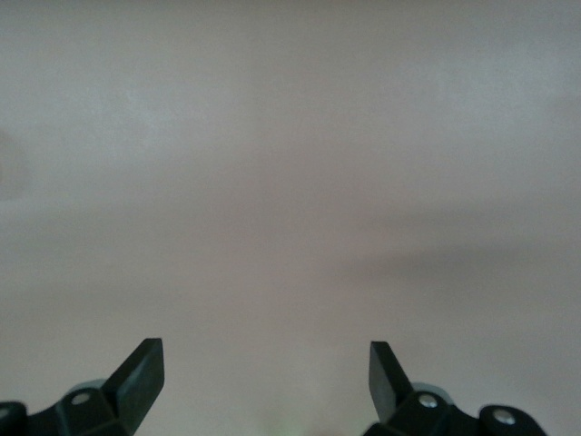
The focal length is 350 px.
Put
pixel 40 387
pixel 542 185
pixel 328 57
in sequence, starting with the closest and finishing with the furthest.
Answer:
pixel 328 57
pixel 542 185
pixel 40 387

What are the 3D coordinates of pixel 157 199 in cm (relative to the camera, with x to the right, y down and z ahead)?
(-22.4, -3.3, 58.0)

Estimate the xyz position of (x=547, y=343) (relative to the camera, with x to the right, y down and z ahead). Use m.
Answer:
(0.463, 0.226, 0.631)

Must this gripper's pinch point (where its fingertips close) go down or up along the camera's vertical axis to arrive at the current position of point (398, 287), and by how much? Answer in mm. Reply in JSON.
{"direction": "down", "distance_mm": 59}

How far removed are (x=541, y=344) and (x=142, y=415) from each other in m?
0.731

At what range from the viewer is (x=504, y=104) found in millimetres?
551

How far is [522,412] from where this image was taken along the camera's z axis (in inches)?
3.76

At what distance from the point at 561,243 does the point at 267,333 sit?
532mm

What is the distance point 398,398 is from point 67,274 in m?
0.654

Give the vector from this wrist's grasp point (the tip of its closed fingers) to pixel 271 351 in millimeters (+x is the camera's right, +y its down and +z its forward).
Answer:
(-27, 181, 472)

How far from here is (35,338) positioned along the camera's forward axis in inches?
24.83

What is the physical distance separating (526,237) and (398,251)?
0.219m

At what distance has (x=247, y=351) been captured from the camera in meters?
0.637

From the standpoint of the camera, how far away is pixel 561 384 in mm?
647

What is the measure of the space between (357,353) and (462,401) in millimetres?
226

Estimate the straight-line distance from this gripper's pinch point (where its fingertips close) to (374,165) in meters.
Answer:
0.456

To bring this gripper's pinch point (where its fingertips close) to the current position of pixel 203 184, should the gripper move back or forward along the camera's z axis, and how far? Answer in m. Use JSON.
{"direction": "forward", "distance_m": 0.411}

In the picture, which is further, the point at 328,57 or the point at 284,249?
the point at 284,249

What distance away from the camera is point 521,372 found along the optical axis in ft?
2.109

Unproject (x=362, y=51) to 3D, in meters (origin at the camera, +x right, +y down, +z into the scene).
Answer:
(0.107, -0.258, 0.536)

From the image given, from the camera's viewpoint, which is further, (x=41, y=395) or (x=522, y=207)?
(x=41, y=395)

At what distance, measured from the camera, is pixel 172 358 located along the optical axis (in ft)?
2.097

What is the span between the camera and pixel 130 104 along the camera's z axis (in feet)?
1.806

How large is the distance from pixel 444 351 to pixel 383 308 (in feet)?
0.469

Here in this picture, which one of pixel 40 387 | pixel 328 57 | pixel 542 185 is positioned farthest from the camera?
pixel 40 387

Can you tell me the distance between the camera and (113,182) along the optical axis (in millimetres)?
575

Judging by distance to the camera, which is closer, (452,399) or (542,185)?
(542,185)
